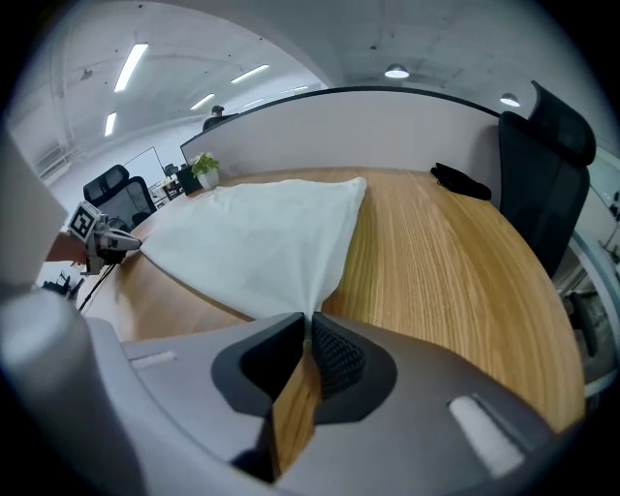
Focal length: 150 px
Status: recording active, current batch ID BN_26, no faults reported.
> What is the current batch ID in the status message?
The current batch ID is BN_26.
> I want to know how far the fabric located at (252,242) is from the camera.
The camera is 0.173 m from the fabric located at (252,242).
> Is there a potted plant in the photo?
Yes, there is.
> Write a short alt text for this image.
Fisheye view of a gripper holding a corner of a white cloth on a wooden office table.
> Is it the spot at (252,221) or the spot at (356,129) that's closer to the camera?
The spot at (252,221) is closer to the camera.
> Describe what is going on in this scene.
In an office, a gripper in the foreground pinches a corner of a white cloth lying over a wooden table. A second gripper with a black-and-white marker is at another edge of the cloth on the left. Office chairs, a potted plant and a low partition are around the table, with lights on the ceiling above.
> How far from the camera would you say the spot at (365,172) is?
The spot at (365,172) sits about 0.385 m away.
